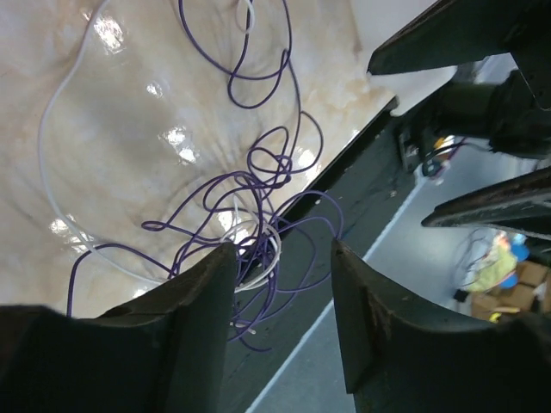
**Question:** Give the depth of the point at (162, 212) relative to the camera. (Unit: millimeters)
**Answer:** Seen from the camera, the point at (162, 212) lies at a depth of 201 mm.

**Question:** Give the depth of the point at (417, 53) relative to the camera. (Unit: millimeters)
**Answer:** Seen from the camera, the point at (417, 53) lies at a depth of 156 mm.

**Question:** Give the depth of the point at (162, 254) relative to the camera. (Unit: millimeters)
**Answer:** Seen from the camera, the point at (162, 254) lies at a depth of 209 mm.

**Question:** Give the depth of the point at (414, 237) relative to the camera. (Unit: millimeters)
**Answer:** Seen from the camera, the point at (414, 237) lies at a depth of 479 mm.

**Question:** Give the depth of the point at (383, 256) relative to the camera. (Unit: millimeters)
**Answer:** Seen from the camera, the point at (383, 256) lies at a depth of 424 mm.

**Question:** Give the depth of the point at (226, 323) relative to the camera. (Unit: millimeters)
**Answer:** Seen from the camera, the point at (226, 323) lies at a depth of 125 mm.

